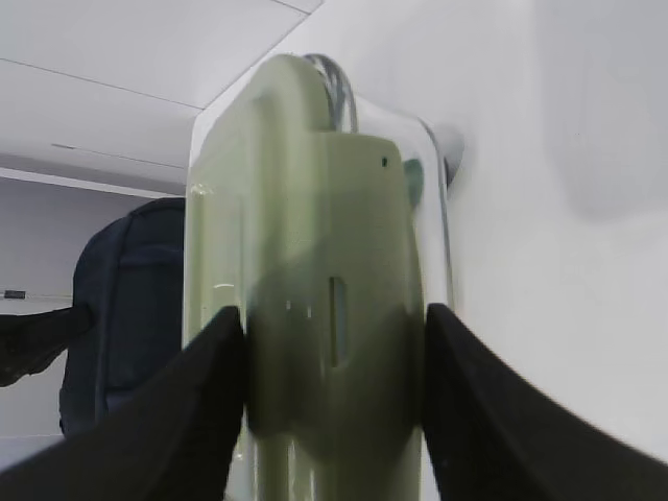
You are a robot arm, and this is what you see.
Find the distance between the point at 646,279 and the point at 423,50. Give it in m. Return JSON.
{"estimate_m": 0.246}
How far does the point at 184,454 lie from the point of view of this shot in m? Return JSON.
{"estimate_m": 0.071}
Judging by depth only, is the point at 591,65 nearer to the viewer than the point at 423,50? Return JSON.
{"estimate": true}
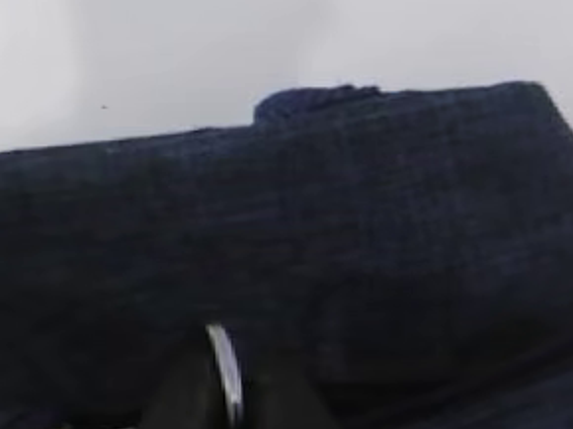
Find the distance between the point at 123,101 and the point at 530,12. Give it in m. Return JSON.
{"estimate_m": 0.157}
How far does the point at 402,58 lie from the point of view of this shot in m? Return JSON.
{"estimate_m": 0.365}
Judging by depth only, is the point at 200,382 nearer to the viewer than the point at 123,101? Return JSON.
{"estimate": true}
